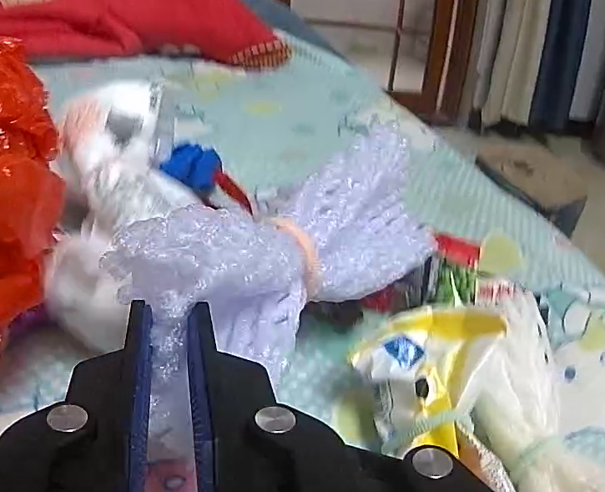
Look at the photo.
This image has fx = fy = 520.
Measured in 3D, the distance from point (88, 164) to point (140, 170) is 2.3 cm.
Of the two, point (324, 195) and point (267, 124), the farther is point (267, 124).
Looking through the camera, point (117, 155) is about 19.2 cm away.
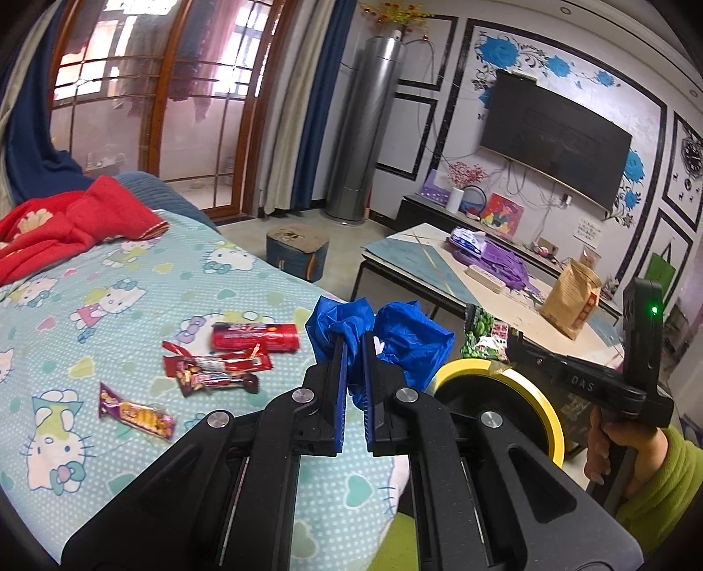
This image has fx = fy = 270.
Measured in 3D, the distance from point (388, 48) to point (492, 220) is 172.8 cm.
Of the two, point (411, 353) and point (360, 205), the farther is point (360, 205).
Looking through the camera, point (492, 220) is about 192.6 cm away.
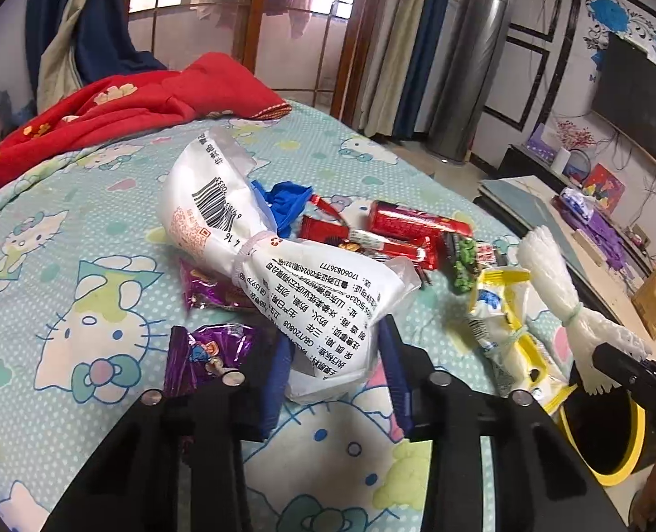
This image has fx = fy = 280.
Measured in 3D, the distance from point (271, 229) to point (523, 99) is 254.0 cm.
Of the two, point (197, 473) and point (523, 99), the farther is point (523, 99).
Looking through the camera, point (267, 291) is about 11.4 cm away.
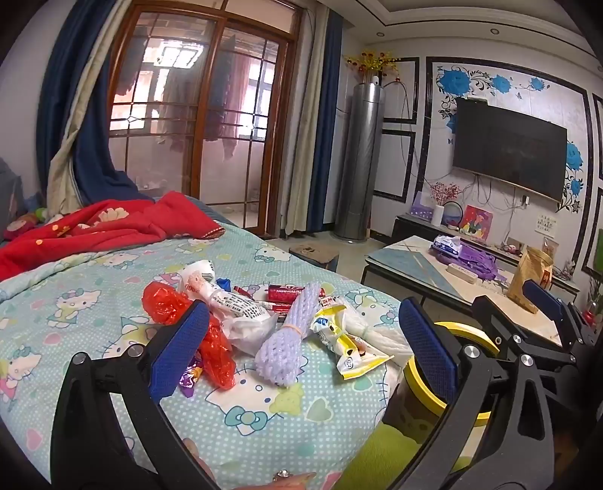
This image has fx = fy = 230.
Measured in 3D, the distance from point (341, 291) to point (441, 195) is 209.4 cm.
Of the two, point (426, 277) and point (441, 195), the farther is point (441, 195).
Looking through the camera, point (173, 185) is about 168.3 cm away.
